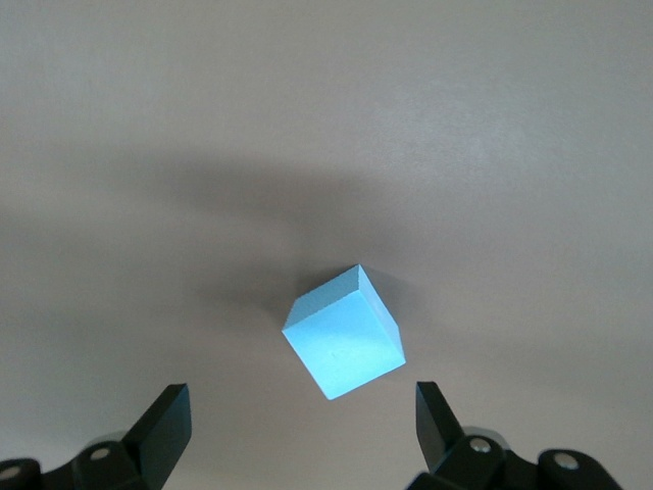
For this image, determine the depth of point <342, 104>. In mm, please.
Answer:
The camera is 279 mm from point <342, 104>.
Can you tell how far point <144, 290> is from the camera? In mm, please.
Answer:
I'd estimate 324 mm.
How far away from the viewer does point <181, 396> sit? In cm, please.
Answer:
Estimated at 14.1 cm.
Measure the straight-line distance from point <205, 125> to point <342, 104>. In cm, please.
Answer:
Straight line: 10.2 cm.
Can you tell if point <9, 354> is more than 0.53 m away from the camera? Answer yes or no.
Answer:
no
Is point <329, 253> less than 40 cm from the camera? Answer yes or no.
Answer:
yes
